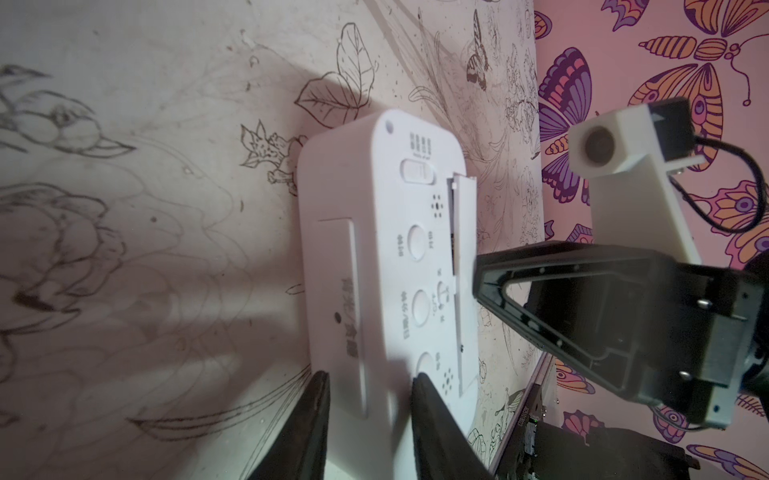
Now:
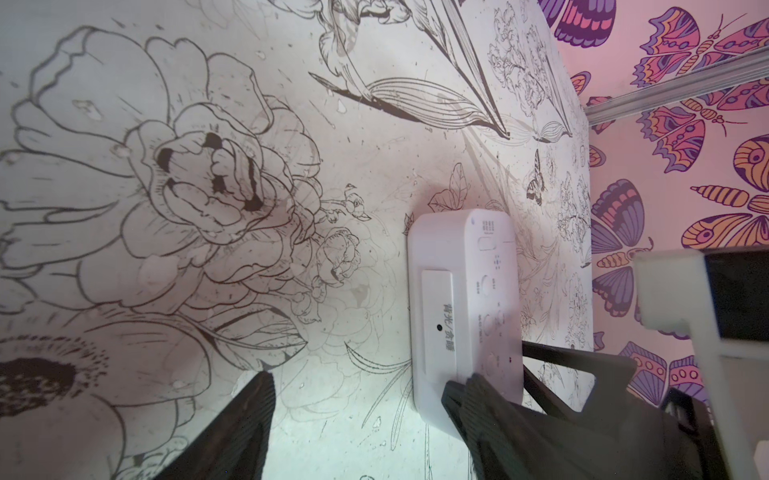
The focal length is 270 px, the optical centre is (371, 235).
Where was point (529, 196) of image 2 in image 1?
[470, 78]
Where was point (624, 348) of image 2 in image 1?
[571, 231]
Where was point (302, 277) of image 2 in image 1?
out of view
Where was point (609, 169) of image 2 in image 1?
[556, 39]
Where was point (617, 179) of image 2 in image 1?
[564, 49]
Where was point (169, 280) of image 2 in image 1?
out of view
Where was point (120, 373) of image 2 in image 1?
out of view
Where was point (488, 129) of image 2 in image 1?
out of view
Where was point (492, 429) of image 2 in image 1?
on the gripper
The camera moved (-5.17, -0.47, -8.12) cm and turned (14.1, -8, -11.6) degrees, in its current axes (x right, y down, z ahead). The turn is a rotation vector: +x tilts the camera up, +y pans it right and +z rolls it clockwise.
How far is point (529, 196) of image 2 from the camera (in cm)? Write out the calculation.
Same point in image 1: (470, 78)
Lens distortion: small, but non-square pixels can throw off triangulation
Estimated depth ~ 36.2 cm
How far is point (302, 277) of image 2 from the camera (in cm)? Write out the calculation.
Same point in image 1: out of view, so can't triangulate
Estimated depth ~ 13.8 cm
